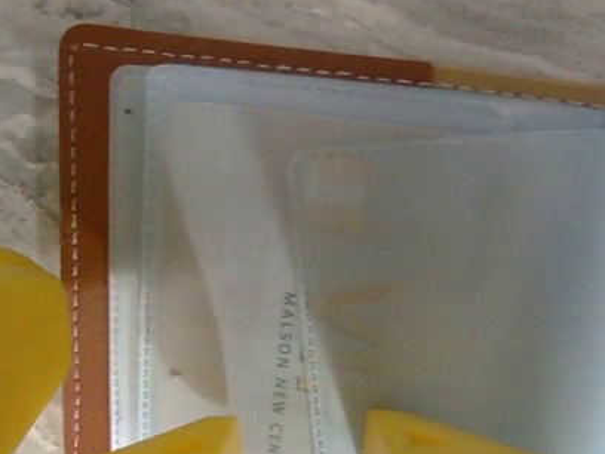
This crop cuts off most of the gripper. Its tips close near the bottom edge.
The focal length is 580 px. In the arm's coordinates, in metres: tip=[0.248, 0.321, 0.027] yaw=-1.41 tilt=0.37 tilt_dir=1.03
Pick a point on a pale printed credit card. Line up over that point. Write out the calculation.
Pale printed credit card: pixel (269, 356)
Going straight down, the gripper lands at: (316, 417)
Gap right in the image ~ -0.007 m
Gap up in the image ~ 0.011 m
Image right, in the arm's axes = (cos(yaw), sin(yaw)) = (cos(-1.41), sin(-1.41)) = (0.160, -0.987)
Image up, in the arm's axes = (-sin(yaw), cos(yaw)) = (0.987, 0.160)
Move = gap right * image right + gap up * image up = -0.007 * (0.160, -0.987) + 0.011 * (0.987, 0.160) = (0.010, 0.009) m
Goal = tip + move = (0.248, 0.321) + (0.010, 0.009) = (0.258, 0.330) m
Distance to move = sqrt(0.010**2 + 0.009**2) = 0.013 m
Already lined up (within 0.02 m)? 0.013 < 0.02, so yes
